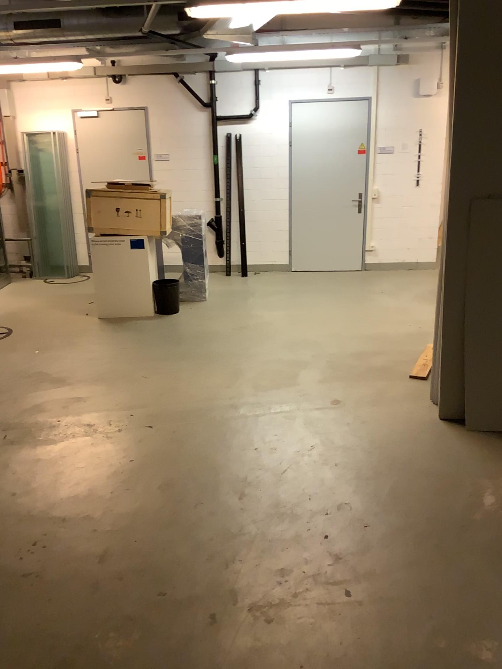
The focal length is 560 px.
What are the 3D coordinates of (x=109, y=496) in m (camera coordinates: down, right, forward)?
(0.86, -0.71, 2.82)

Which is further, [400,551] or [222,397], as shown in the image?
[222,397]

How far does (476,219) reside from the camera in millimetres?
3312

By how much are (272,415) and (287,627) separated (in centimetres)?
173

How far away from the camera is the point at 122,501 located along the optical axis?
2775mm

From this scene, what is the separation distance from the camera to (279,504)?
2715 millimetres

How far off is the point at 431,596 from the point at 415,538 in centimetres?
33

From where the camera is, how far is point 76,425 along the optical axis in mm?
3566

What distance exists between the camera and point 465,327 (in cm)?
340

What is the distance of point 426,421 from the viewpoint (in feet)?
11.5

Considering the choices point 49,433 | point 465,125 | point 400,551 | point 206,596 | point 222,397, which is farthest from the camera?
point 222,397

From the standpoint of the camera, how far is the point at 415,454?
10.2 ft

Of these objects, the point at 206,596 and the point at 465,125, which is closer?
the point at 206,596

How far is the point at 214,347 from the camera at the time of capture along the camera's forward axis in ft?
16.3

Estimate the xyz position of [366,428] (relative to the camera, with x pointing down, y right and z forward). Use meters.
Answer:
(0.63, 0.72, 3.42)

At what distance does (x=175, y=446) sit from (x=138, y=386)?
985 mm

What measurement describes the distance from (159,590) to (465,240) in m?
2.57

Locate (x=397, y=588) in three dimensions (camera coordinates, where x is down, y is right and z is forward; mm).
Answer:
(1016, 574, 2162)

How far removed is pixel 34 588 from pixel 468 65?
11.3 feet

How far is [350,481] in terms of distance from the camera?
2.88 m

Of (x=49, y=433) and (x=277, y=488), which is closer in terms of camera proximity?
(x=277, y=488)

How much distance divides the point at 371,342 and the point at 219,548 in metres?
2.91

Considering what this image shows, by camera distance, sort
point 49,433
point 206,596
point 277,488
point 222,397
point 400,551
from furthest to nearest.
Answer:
point 222,397, point 49,433, point 277,488, point 400,551, point 206,596
